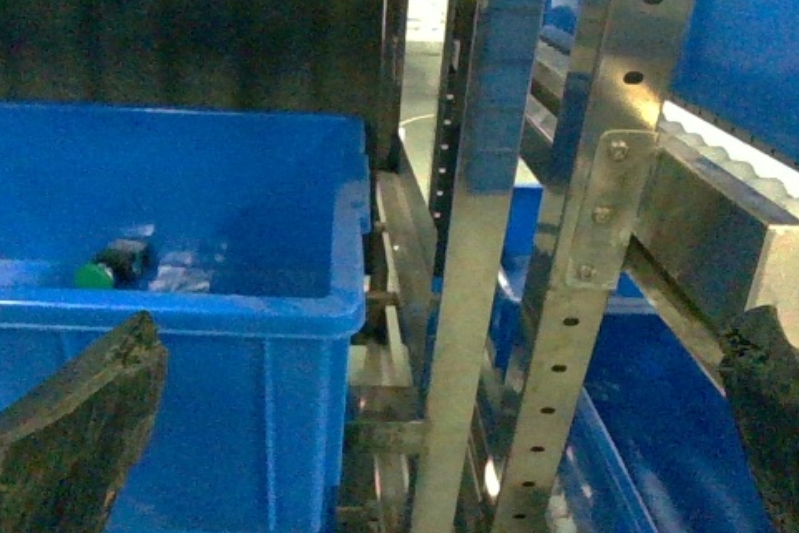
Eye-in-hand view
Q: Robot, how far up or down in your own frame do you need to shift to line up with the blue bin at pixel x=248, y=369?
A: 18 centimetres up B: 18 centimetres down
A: B
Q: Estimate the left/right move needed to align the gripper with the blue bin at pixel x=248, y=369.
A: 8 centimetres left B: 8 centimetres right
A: A
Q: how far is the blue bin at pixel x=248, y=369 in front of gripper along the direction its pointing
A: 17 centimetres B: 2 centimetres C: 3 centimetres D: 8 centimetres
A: A
